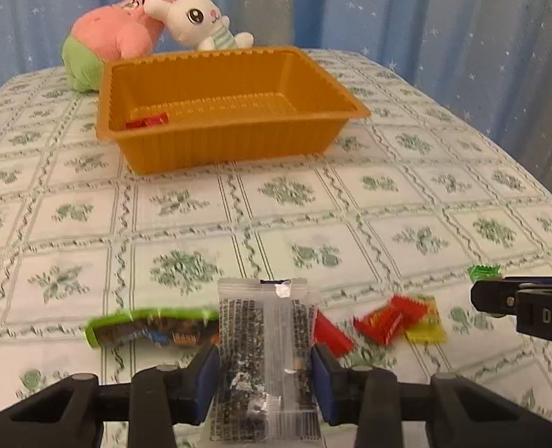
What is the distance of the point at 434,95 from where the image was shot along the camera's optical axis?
944 mm

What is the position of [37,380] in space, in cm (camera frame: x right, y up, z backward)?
(-14.9, -9.4, -19.2)

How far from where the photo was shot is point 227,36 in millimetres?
590

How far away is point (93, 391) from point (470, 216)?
14.98 inches

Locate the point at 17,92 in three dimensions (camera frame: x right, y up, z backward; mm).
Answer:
(-466, 252, -558)

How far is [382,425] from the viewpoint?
6.9cm

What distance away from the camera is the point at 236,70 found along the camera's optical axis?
0.496 m

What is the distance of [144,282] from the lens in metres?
0.264

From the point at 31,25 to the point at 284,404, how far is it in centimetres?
107.0

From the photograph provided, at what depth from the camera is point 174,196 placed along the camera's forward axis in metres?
0.345

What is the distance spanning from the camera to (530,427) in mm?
59

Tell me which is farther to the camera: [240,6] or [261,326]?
[240,6]

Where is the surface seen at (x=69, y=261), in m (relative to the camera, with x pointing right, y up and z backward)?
(-0.162, -0.027, -0.271)

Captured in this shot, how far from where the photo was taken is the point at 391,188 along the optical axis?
384 millimetres

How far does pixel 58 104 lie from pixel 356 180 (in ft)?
1.482

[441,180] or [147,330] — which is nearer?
[147,330]

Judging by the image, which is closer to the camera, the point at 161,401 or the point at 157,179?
the point at 161,401

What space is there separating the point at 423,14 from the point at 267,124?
2.436 ft

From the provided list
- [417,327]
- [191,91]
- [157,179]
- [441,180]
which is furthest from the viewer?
[191,91]

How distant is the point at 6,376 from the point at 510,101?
47.56 inches

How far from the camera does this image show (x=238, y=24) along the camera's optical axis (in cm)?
79.1

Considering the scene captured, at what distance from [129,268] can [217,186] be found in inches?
4.89

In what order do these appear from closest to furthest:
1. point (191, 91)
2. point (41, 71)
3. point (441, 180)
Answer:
point (441, 180) < point (191, 91) < point (41, 71)
